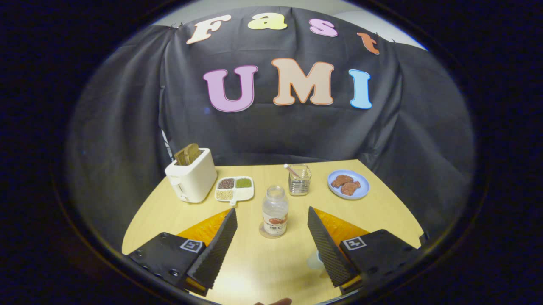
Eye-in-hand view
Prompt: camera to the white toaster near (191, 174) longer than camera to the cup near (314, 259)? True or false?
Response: True.

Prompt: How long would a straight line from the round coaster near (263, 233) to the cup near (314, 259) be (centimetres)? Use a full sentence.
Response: The segment joining the round coaster near (263, 233) and the cup near (314, 259) has a length of 17.1 cm.

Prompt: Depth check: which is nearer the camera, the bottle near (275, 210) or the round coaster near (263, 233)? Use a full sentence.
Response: Between the bottle near (275, 210) and the round coaster near (263, 233), the one that comes first in depth is the bottle.

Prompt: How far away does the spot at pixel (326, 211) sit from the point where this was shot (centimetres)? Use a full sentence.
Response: The spot at pixel (326, 211) appears at a camera distance of 41.1 cm.

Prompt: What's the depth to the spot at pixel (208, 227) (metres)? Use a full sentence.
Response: The distance between the lens and the spot at pixel (208, 227) is 0.091 m.

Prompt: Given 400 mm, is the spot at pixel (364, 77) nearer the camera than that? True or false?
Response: False.

